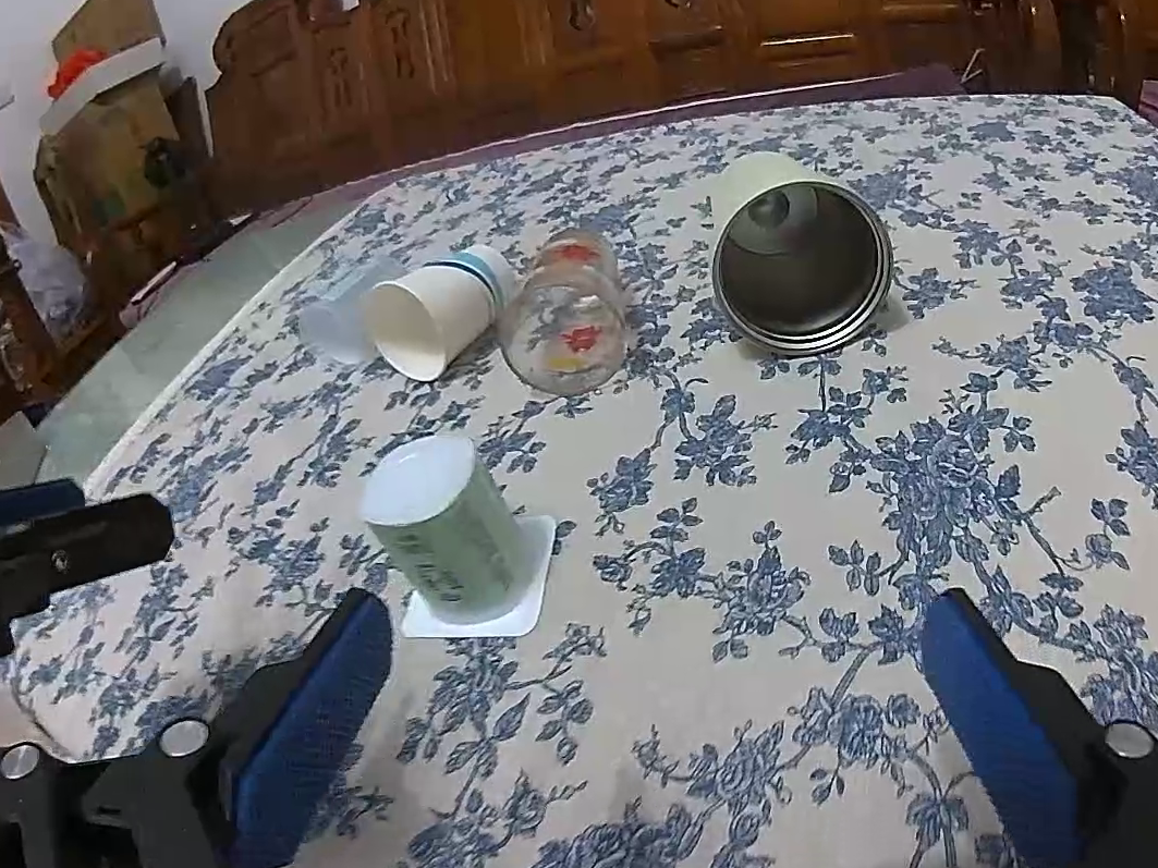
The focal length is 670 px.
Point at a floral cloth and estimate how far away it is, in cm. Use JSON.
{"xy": [699, 811], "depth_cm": 17.8}
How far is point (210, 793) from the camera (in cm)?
6.1
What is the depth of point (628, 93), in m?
1.353
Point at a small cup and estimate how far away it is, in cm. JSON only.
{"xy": [445, 526], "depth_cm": 22.4}
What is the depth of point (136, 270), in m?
1.473
